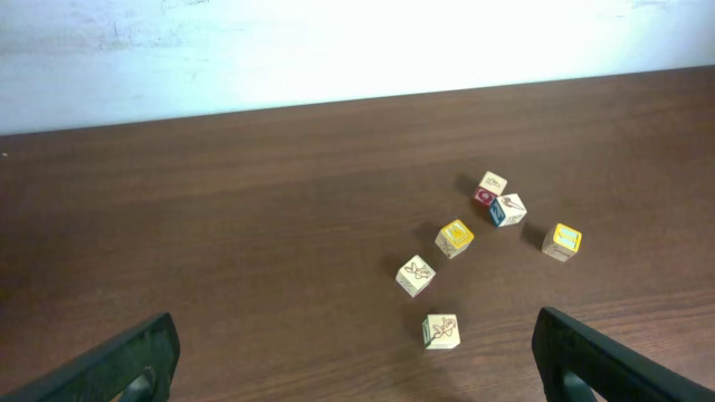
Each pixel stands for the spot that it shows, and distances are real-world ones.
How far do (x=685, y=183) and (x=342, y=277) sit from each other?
53.9 centimetres

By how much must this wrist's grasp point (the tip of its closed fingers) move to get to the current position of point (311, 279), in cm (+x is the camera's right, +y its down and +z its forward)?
(-5.5, 5.8, 33.3)

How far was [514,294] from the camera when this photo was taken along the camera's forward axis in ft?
1.415

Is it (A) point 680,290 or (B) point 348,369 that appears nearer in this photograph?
(B) point 348,369

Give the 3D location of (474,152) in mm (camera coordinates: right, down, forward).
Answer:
(177, -76, 554)

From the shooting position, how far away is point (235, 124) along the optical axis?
1.833ft

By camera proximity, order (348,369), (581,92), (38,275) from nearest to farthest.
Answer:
(348,369) < (38,275) < (581,92)

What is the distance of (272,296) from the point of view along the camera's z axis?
16.34 inches

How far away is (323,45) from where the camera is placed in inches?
20.23

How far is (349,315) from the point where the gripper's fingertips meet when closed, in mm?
326

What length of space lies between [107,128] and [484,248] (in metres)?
0.569

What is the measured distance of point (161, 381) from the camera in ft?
0.285

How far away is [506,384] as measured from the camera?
375mm

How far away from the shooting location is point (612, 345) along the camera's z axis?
2.88 inches

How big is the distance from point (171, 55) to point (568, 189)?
585mm

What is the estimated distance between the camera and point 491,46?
57.1 cm

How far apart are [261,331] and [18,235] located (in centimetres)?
33.0

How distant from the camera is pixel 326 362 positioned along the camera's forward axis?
379 millimetres

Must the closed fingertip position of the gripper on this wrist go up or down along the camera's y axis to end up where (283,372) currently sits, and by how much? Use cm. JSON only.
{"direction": "down", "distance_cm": 14.1}

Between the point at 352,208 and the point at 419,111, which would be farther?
the point at 419,111

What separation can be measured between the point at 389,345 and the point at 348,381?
0.057 meters

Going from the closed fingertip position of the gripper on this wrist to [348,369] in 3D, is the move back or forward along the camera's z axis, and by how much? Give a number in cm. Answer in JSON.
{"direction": "forward", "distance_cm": 28.1}

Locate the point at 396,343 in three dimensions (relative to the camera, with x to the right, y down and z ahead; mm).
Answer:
(41, 153, 393)

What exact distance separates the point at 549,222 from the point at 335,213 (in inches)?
11.41

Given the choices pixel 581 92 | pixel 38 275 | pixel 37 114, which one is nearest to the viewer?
pixel 38 275

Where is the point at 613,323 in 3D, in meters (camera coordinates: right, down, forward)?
(0.297, 0.141, 0.418)

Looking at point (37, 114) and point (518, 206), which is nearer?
point (518, 206)
